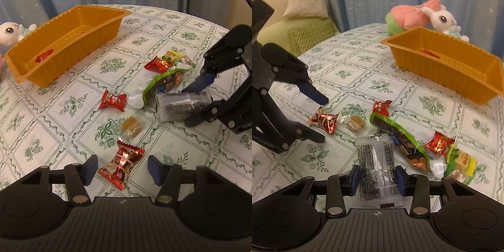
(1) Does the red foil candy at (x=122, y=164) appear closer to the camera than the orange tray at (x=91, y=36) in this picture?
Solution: yes
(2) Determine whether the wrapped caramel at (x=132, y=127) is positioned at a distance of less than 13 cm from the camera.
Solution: no
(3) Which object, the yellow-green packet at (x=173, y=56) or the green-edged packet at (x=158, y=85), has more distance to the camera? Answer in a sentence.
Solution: The yellow-green packet is the farther one.
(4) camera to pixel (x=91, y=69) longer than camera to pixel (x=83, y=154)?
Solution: yes
